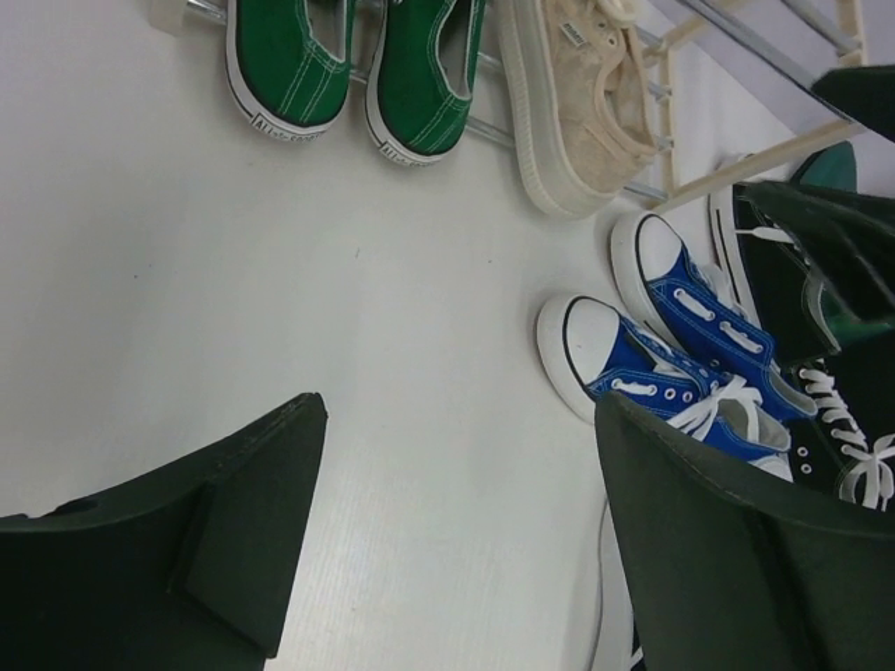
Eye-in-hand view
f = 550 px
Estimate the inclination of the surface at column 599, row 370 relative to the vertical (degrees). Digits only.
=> 68
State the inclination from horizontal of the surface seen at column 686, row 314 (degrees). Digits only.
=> 67
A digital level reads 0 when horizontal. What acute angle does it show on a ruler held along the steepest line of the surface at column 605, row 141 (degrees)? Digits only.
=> 68
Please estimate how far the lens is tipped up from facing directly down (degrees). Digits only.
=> 32
